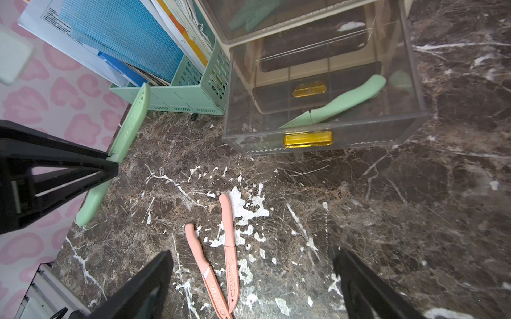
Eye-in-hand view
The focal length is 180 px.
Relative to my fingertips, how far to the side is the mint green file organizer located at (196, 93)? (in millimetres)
119 to the left
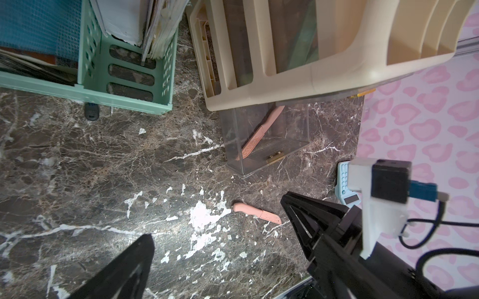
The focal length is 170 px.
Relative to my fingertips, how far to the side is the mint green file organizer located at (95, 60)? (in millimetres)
166 to the left
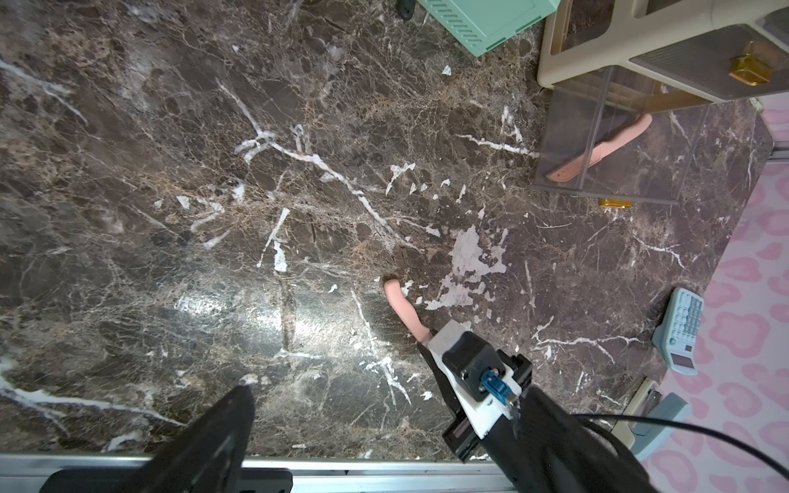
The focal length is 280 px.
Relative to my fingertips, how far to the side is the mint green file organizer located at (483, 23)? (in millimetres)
86 to the right
